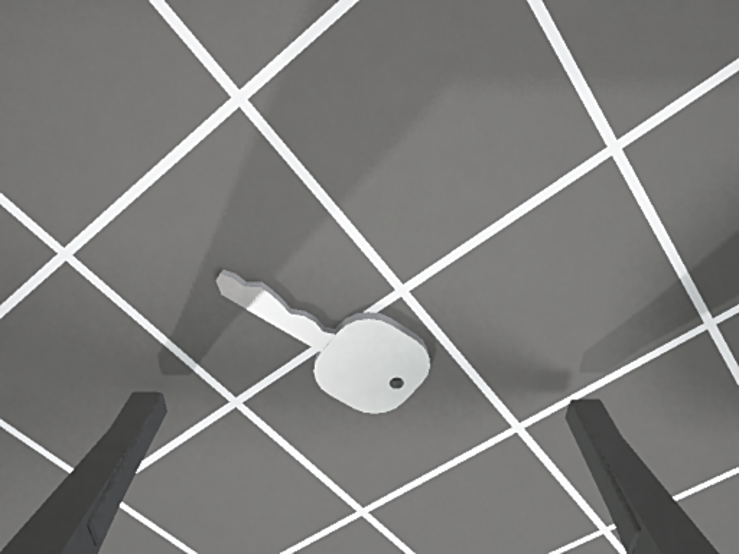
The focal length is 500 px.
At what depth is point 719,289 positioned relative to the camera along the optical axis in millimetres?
127

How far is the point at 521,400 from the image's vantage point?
142mm

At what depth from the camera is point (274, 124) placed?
0.107m

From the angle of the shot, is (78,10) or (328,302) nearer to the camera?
(78,10)

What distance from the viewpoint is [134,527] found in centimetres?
16.4

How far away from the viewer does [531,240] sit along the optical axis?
0.395ft

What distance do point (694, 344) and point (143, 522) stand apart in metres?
0.176

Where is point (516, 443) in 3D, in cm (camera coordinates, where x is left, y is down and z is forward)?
(-4.4, 5.0, 15.0)

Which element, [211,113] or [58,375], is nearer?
[211,113]

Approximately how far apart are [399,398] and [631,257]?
70 mm

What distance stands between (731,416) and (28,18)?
7.95 inches

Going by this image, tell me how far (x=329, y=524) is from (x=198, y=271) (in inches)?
3.85

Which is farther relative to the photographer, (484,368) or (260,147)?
(484,368)

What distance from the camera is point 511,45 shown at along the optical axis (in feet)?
0.331

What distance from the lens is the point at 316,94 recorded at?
0.105 m

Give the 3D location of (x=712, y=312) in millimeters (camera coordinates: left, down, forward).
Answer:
(-90, 9, 130)

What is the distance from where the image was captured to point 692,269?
0.124 metres
